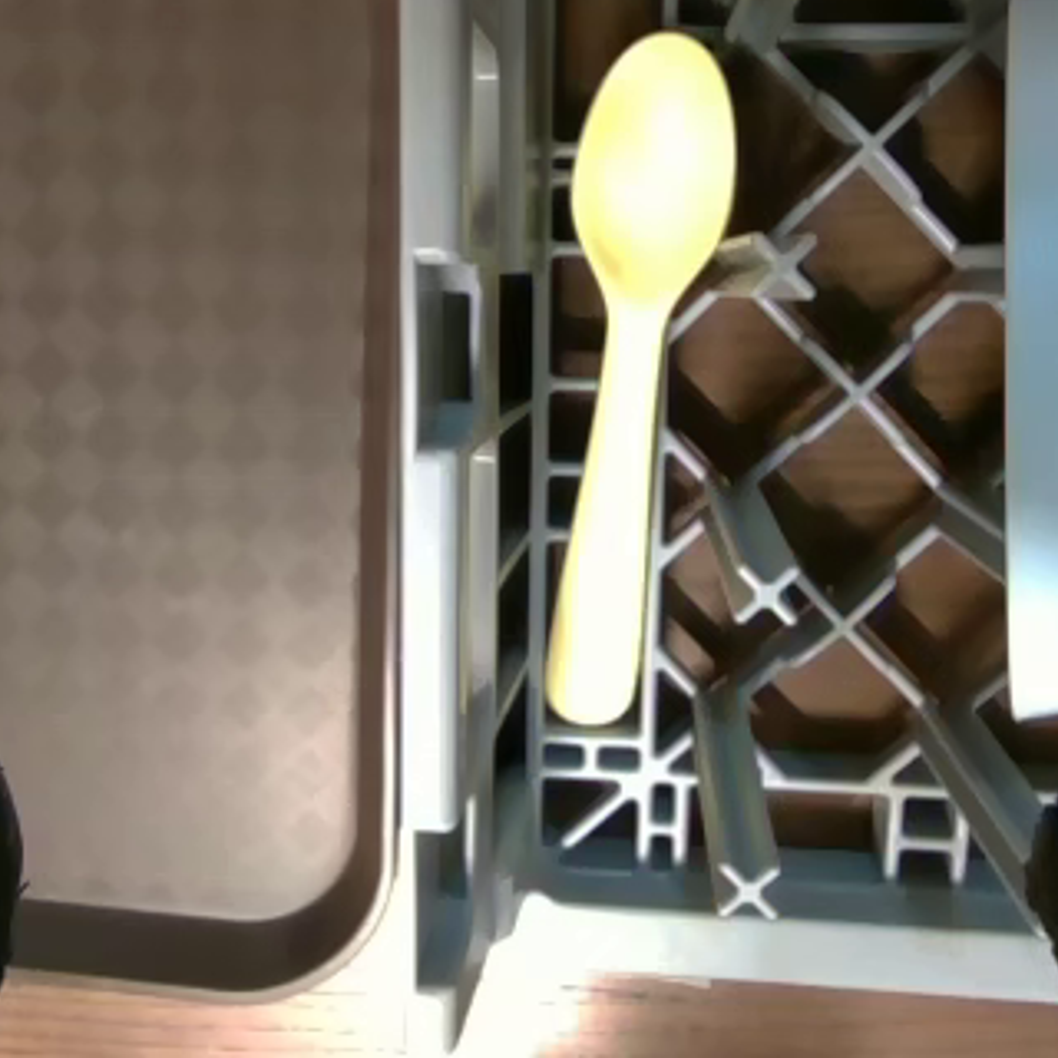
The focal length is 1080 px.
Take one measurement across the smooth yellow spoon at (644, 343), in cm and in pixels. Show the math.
Real size ≈ 14.9 cm
Endpoints: (625, 708), (661, 34)
Apparent size = √((661 − 625)² + (708 − 34)²) = 675 px
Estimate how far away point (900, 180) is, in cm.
22.9
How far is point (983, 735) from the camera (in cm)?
23.7
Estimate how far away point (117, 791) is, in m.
0.295
